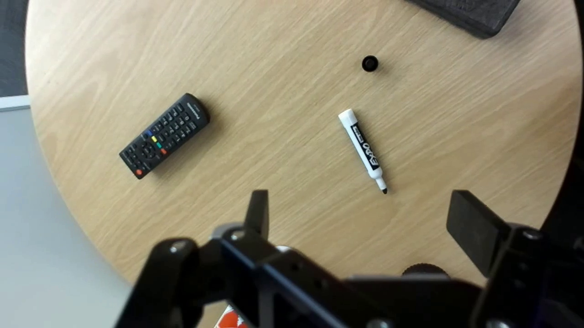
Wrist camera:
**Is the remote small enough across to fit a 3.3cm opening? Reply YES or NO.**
NO

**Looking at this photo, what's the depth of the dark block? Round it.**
about 34cm

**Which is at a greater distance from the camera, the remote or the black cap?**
the remote

